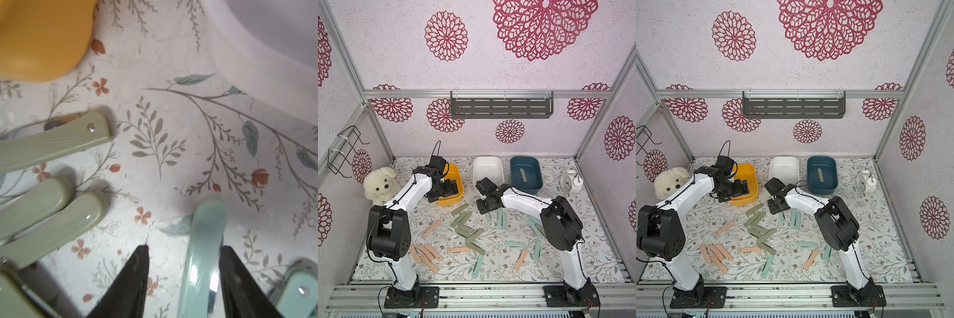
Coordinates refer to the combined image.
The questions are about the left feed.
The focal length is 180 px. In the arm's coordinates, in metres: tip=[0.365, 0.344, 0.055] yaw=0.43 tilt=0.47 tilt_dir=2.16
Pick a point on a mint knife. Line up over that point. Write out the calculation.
Mint knife: at (204, 241)
Spot straight below the gripper: (188, 232)
Error right in the image ≈ 0.011 m
Error up in the image ≈ -0.006 m
Image right, in the arm's axes = (cos(yaw), sin(yaw)) = (cos(0.43), sin(0.43)) = (0.909, 0.417)
Image up, in the arm's axes = (-sin(yaw), cos(yaw)) = (-0.417, 0.909)
Move = error right · image right + error up · image up = 0.011 · (0.909, 0.417) + (-0.006) · (-0.417, 0.909) = (0.013, -0.001) m
New position = tip + move = (0.365, 0.344) + (0.013, -0.001) = (0.378, 0.343) m
Length of the move = √(0.013² + (-0.001)²) = 0.013 m
Lined up already (within 0.02 m)? 0.013 < 0.02, so yes
